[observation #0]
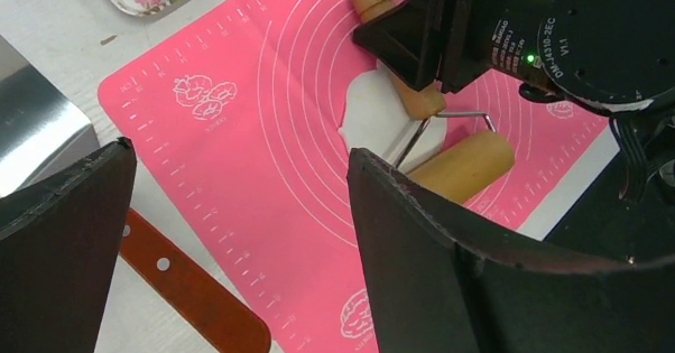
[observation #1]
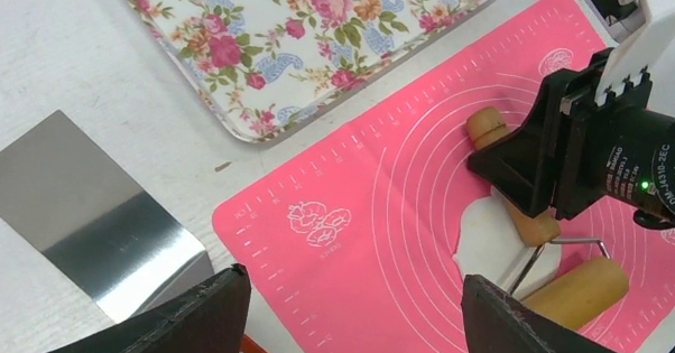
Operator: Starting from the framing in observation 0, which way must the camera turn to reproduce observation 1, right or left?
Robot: Left.
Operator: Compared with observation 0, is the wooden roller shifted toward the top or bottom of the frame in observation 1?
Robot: Bottom.
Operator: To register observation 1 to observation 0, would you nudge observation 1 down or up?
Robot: Up.
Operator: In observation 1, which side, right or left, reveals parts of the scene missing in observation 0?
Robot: Left.
